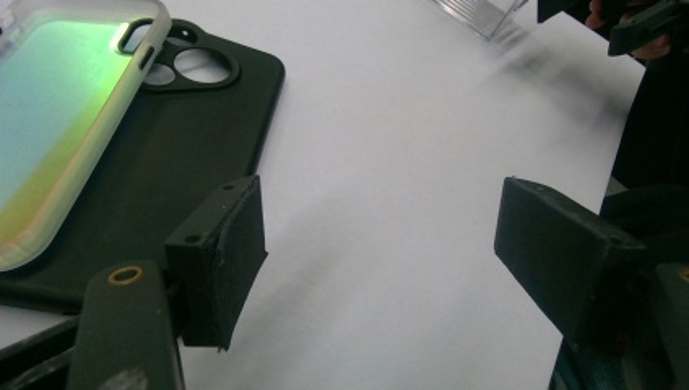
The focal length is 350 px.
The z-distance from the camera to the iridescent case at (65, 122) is 15.6 centimeters.
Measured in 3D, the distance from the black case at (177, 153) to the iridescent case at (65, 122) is 5.3 centimeters.
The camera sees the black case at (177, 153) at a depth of 15.4 centimeters.
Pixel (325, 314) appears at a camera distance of 14.8 centimeters.
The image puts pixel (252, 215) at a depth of 9.3 centimeters.
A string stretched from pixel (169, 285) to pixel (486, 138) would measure 24.4 centimeters.
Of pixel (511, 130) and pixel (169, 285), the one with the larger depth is pixel (511, 130).
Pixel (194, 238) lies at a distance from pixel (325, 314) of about 9.3 centimeters.
